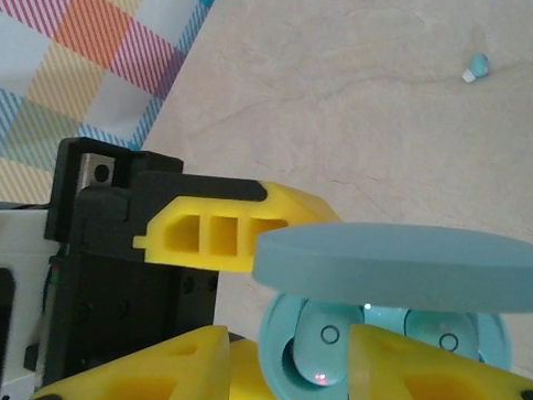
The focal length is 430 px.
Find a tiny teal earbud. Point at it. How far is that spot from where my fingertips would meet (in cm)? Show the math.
Where the fingertips would meet: pixel (287, 347), depth ≈ 9.3 cm
Tiny teal earbud: pixel (453, 332), depth ≈ 9.4 cm
Forward = object depth - fingertip depth = 9.4 - 9.3 = 0.1 cm
Right of the fingertips ≈ 3.6 cm
Down from the fingertips ≈ -0.3 cm
Total distance = √(forward² + right² + down²) = √(0.1² + 3.6² + (-0.3)²) = 3.6 cm
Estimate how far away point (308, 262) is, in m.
0.07
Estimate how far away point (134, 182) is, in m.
0.12
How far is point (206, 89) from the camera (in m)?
0.62
